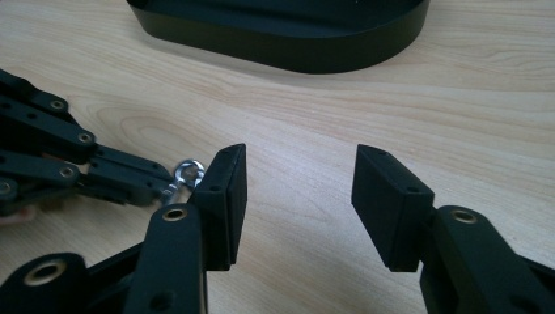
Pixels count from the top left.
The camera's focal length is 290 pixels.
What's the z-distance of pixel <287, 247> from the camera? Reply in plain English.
Looking through the camera, pixel <287, 247> is about 140 millimeters away.
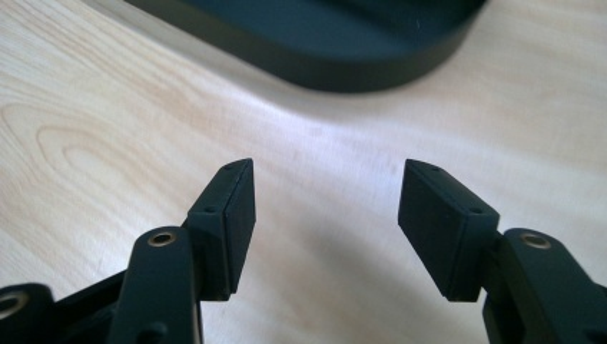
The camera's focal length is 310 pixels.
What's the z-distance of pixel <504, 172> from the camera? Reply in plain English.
Looking through the camera, pixel <504, 172> is about 146 millimeters away.
